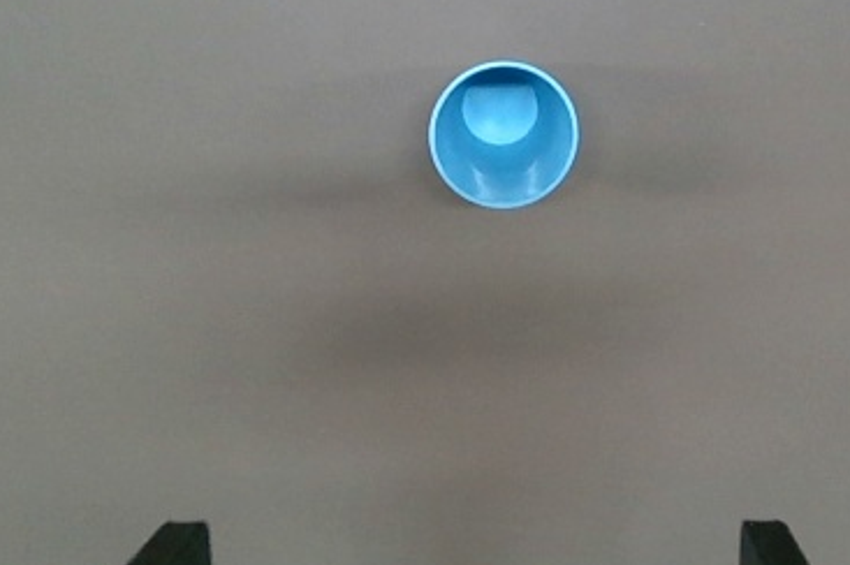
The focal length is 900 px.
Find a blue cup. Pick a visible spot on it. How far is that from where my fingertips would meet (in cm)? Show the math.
Where the fingertips would meet: at (479, 541), depth: about 16.4 cm
Blue cup: at (506, 123), depth: about 57.0 cm
Forward = object depth - fingertip depth = 57.0 - 16.4 = 40.6 cm
Right of the fingertips: about -0.8 cm
Down from the fingertips: about -11.2 cm
Straight-line distance = sqrt(forward^2 + right^2 + down^2) = sqrt(40.6^2 + (-0.8)^2 + (-11.2)^2) = 42.1 cm
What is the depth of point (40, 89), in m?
0.551
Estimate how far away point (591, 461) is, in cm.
65.1
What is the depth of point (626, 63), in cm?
57.2
